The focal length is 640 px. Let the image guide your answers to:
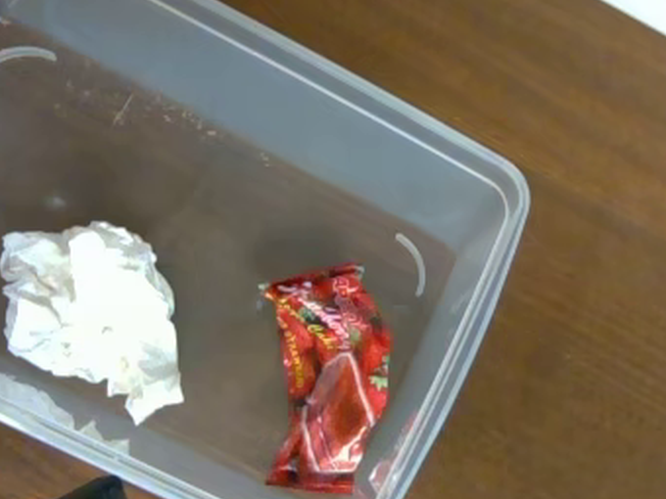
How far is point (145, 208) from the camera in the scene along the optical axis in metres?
0.37

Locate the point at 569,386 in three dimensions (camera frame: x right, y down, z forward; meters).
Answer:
(0.137, 0.079, 0.349)

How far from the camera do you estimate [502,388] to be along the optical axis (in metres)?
0.35

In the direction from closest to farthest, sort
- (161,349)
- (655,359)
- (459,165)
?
(459,165), (161,349), (655,359)

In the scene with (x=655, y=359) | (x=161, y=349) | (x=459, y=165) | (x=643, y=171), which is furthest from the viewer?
(x=643, y=171)

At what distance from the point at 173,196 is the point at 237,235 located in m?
0.04

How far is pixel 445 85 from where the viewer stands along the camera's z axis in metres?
0.40

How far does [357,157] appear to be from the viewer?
0.34m

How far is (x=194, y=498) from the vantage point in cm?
30.6

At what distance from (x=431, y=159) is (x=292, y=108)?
3.04 inches

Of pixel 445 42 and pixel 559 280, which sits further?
pixel 445 42

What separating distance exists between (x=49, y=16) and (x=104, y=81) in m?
0.04

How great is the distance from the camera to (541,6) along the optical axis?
16.76 inches

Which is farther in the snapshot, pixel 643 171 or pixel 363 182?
pixel 643 171

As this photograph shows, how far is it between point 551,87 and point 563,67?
0.72 inches

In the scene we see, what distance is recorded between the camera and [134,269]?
306 millimetres

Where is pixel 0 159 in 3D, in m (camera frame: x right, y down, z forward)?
(-0.173, -0.047, 0.375)

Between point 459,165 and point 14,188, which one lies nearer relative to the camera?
point 459,165

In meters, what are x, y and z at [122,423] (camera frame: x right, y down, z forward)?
(-0.102, 0.087, 0.334)

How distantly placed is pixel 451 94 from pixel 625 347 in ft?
0.63

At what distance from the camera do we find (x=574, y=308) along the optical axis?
0.36m

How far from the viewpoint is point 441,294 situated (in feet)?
1.18

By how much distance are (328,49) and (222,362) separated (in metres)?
0.20
